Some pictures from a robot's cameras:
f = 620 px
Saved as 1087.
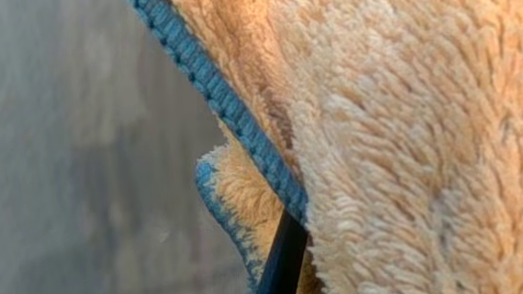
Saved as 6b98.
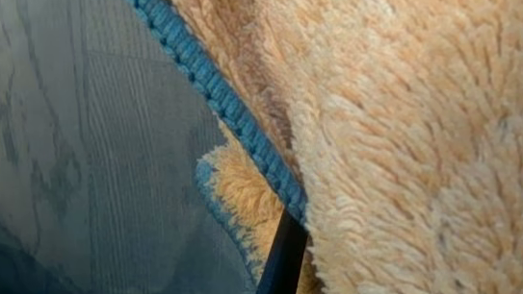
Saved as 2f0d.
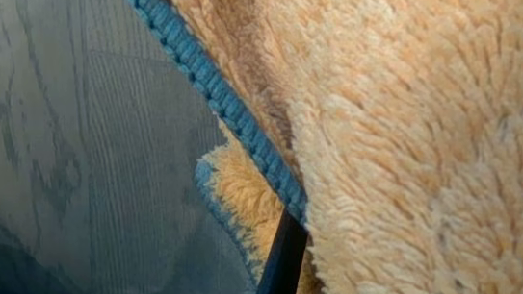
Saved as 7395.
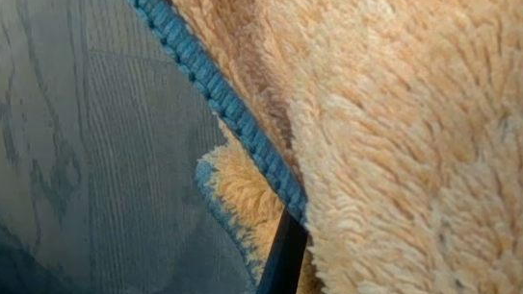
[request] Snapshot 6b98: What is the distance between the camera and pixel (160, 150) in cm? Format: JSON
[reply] {"value_cm": 45.6}
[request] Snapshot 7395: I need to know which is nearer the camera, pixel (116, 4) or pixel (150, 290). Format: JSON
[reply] {"value": "pixel (116, 4)"}
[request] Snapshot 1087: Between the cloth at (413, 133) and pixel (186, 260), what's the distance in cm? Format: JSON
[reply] {"value_cm": 23.7}
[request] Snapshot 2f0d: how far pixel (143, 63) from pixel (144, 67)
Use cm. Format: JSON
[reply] {"value_cm": 0.2}
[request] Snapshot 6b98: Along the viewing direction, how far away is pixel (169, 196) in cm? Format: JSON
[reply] {"value_cm": 46.8}
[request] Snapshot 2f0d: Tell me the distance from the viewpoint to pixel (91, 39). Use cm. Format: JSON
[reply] {"value_cm": 43.6}
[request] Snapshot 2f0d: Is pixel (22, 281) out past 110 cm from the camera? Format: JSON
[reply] {"value": false}
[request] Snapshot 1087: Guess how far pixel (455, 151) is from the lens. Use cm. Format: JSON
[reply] {"value_cm": 6.2}
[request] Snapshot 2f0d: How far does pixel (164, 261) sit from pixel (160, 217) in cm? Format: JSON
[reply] {"value_cm": 3.8}
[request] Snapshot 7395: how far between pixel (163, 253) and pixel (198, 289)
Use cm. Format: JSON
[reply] {"value_cm": 4.1}
